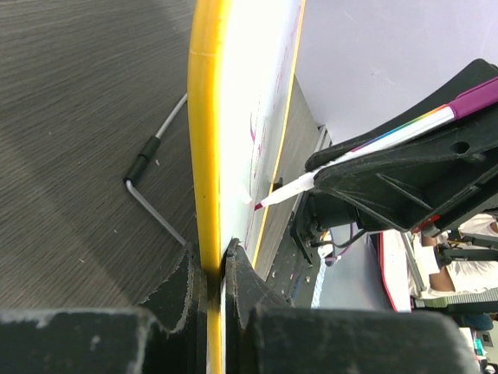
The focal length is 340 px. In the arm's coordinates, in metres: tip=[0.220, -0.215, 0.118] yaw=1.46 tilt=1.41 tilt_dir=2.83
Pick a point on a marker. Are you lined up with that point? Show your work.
Marker: at (481, 95)
Spot straight below the gripper: (77, 286)
Error right in the picture ~ 0.090 m
Error up in the picture ~ 0.088 m
Picture right, in the arm's axes = (cos(yaw), sin(yaw)) = (cos(1.46), sin(1.46)) = (0.111, 0.994)
Picture up, in the arm's axes = (-sin(yaw), cos(yaw)) = (-0.994, 0.111)
Move = error right * picture right + error up * picture up = 0.090 * (0.111, 0.994) + 0.088 * (-0.994, 0.111) = (-0.077, 0.099) m
Target = tip + move = (0.220, -0.215) + (-0.077, 0.099) = (0.143, -0.116) m
Length of the move = sqrt((-0.077)**2 + 0.099**2) = 0.125 m
Lined up (within 0.02 m)? 0.125 >= 0.02, so no
